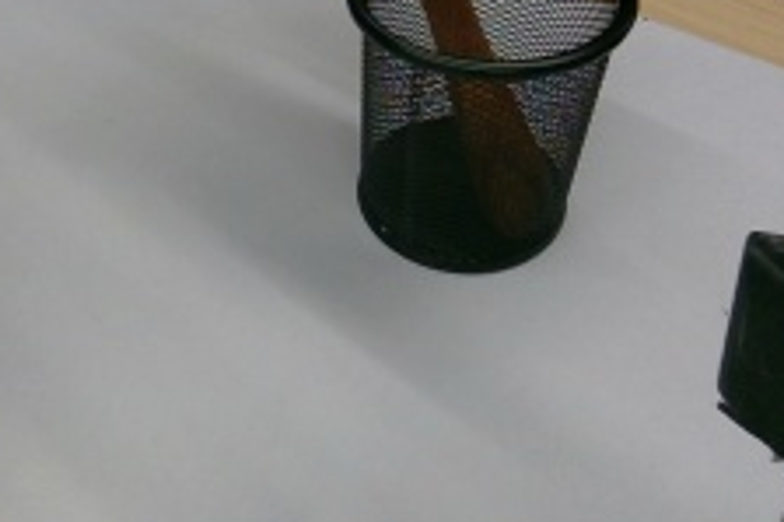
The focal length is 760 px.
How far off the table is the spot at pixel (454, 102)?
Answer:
roughly 8.0 cm
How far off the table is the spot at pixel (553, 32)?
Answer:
roughly 6.4 cm
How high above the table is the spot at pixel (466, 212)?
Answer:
roughly 3.0 cm
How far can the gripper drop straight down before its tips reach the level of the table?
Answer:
roughly 14.3 cm
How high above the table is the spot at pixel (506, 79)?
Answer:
roughly 9.2 cm
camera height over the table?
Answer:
roughly 23.0 cm
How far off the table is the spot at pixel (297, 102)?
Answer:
roughly 0.0 cm
